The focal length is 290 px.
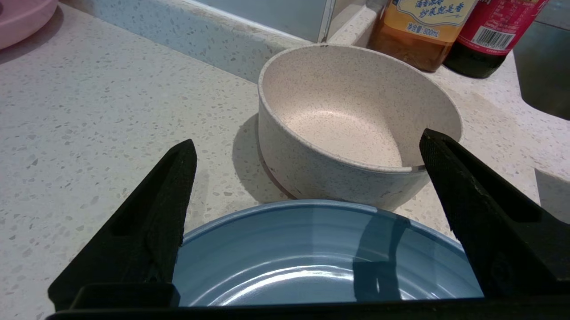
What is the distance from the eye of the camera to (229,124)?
208 mm

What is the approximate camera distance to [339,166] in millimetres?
124

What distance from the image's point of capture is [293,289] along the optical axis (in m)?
0.13

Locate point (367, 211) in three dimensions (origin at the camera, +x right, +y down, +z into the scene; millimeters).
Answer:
(39, 23, 134)

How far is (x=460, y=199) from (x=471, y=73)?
0.27 metres

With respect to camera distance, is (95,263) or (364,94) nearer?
(95,263)

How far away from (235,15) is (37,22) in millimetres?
164

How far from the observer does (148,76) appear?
0.769ft

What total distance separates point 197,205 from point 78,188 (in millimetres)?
65

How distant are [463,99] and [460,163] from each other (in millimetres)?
211

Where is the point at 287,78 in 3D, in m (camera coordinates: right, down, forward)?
(0.003, -0.057, 0.192)

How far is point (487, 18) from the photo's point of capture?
0.27 meters

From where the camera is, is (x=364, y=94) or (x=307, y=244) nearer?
(x=307, y=244)

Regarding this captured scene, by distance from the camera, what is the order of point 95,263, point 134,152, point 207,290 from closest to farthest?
point 95,263 < point 207,290 < point 134,152

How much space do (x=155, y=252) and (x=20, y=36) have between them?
257mm

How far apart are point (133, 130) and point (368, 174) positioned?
0.15 meters

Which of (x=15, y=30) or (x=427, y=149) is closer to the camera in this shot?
(x=427, y=149)

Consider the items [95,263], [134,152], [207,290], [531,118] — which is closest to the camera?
[95,263]

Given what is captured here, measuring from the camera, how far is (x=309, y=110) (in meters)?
0.22

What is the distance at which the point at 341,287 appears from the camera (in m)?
0.13

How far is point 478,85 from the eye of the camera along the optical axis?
0.983 ft

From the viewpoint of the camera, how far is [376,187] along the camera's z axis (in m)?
0.13

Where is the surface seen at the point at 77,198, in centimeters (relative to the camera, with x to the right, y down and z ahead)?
(-11.1, 1.9, 15.3)
